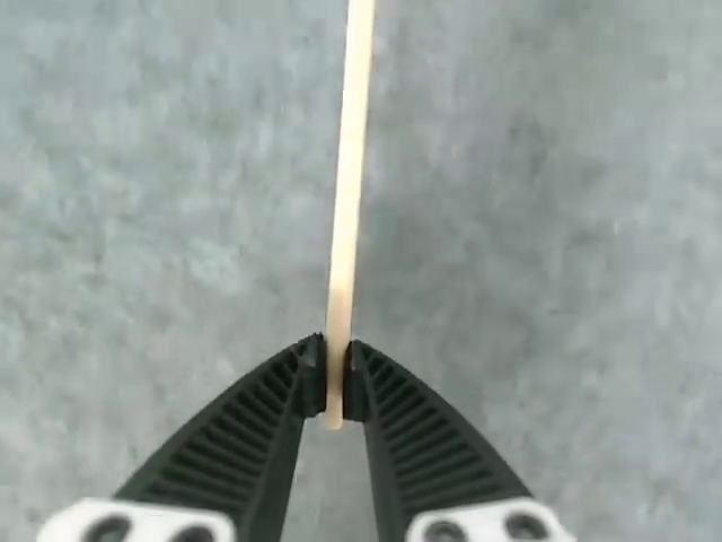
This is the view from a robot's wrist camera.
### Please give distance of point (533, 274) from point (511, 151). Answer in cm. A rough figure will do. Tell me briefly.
Approximately 4 centimeters.

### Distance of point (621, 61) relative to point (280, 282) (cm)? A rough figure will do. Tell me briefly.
Roughly 13 centimeters.

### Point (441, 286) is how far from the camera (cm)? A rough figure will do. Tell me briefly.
About 16 centimeters.

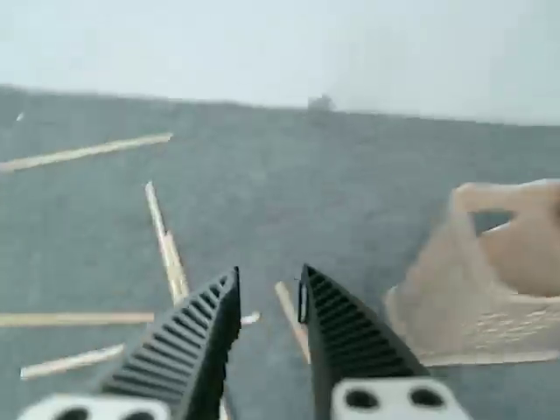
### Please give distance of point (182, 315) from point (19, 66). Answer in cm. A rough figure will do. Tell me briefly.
Approximately 58 centimeters.

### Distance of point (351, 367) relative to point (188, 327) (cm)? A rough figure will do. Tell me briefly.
Roughly 4 centimeters.

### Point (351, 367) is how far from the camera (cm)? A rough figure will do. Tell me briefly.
About 9 centimeters.

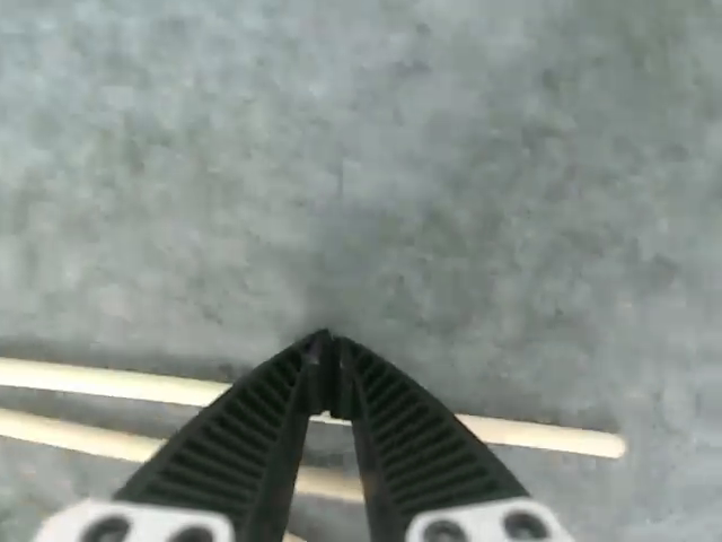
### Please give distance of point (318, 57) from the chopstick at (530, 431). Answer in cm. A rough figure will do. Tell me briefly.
Approximately 9 centimeters.

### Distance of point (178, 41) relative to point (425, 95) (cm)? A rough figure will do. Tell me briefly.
Roughly 5 centimeters.

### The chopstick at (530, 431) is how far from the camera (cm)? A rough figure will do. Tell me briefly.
About 12 centimeters.

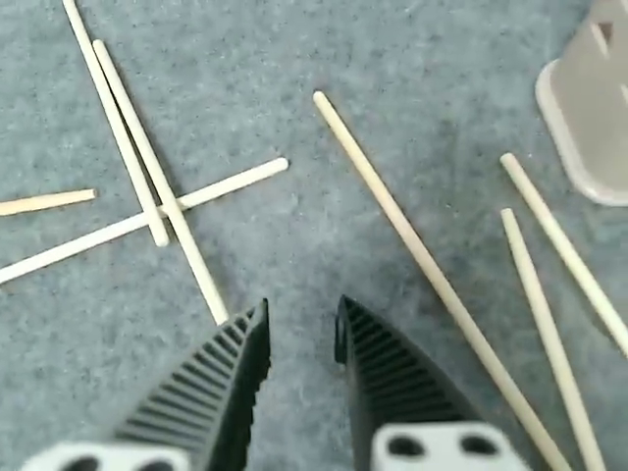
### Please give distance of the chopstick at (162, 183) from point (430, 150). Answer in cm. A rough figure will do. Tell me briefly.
Approximately 11 centimeters.

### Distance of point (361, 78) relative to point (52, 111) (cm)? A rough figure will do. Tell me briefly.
Roughly 15 centimeters.

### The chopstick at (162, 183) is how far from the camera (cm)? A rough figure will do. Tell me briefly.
About 19 centimeters.

